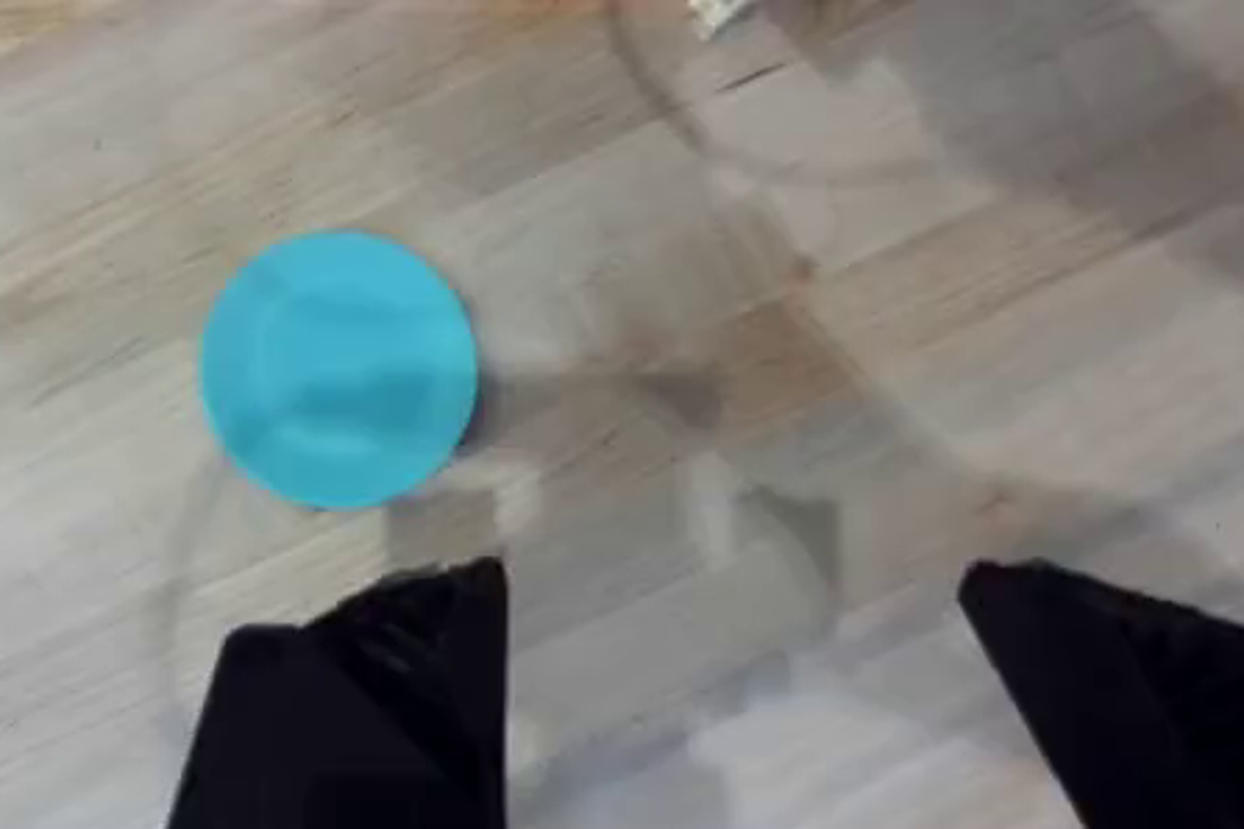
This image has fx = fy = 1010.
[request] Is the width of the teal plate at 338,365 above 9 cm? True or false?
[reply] True
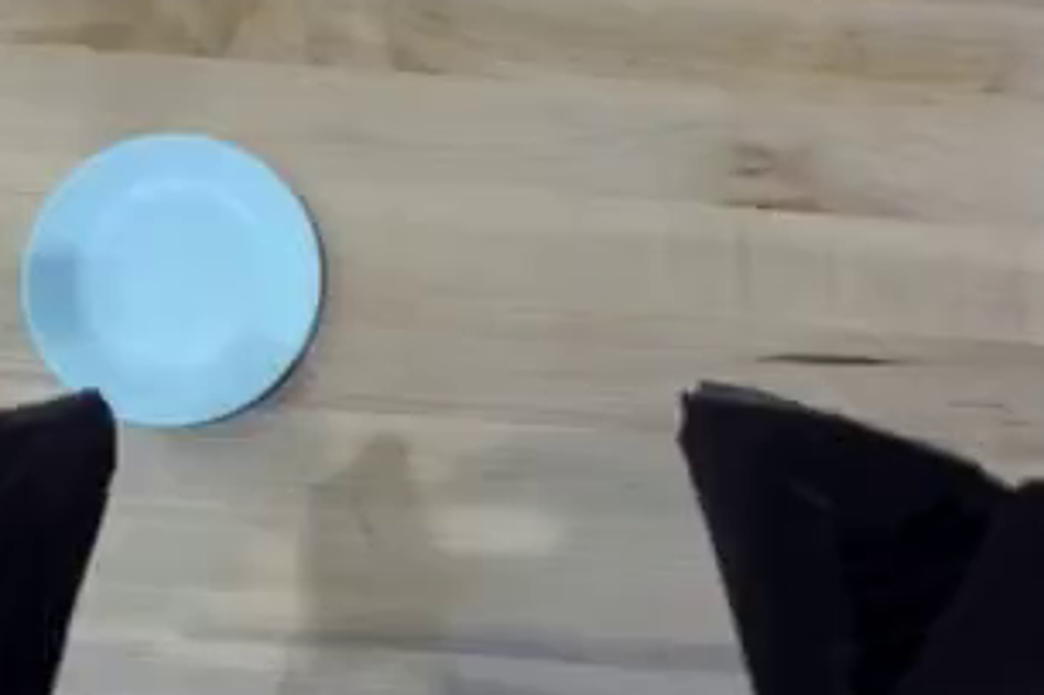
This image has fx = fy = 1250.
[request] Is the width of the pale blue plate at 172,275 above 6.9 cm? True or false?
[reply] True
